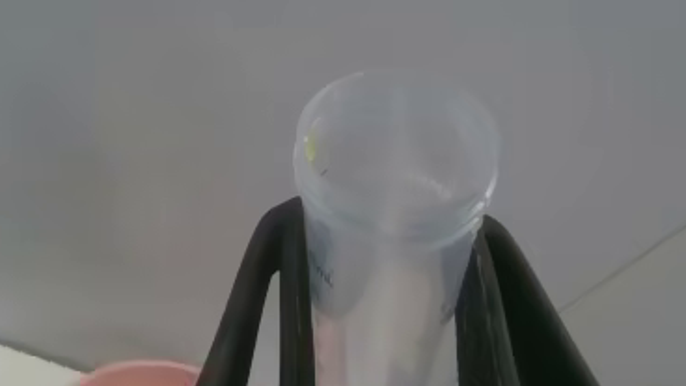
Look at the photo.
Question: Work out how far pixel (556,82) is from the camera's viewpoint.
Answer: 291 mm.

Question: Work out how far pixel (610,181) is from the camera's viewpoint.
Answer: 328 mm.

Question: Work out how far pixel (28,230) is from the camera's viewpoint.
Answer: 293 mm.

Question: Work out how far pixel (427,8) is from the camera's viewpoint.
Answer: 262 mm.

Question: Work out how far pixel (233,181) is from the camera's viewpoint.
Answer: 296 mm.

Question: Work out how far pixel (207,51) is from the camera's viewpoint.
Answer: 259 mm.

